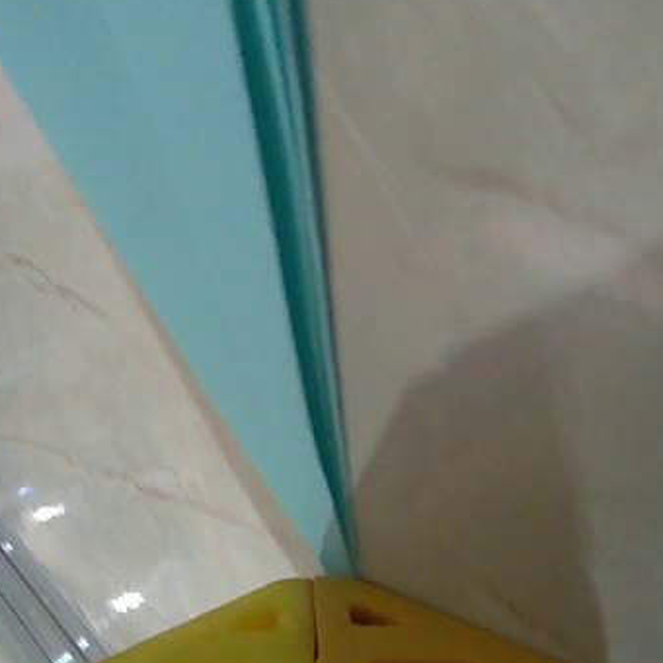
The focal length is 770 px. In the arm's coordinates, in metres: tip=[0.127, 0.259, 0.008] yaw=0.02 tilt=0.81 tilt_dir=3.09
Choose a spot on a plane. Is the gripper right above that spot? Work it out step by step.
Plane: pixel (139, 117)
Going straight down, the gripper lands at: (331, 613)
Offset right in the image ≈ -0.025 m
Offset up in the image ≈ 0.058 m
Image right, in the arm's axes = (cos(yaw), sin(yaw)) = (cos(0.02), sin(0.02)) = (1.000, 0.020)
Image up, in the arm's axes = (-sin(yaw), cos(yaw)) = (-0.020, 1.000)
Move = offset right × image right + offset up × image up = -0.025 × (1.000, 0.020) + 0.058 × (-0.020, 1.000) = (-0.026, 0.058) m
New position = tip + move = (0.127, 0.259) + (-0.026, 0.058) = (0.101, 0.317) m
Length of the move = √((-0.026)² + 0.058²) = 0.064 m
Lined up (within 0.02 m)? 0.064 ≥ 0.02, so no
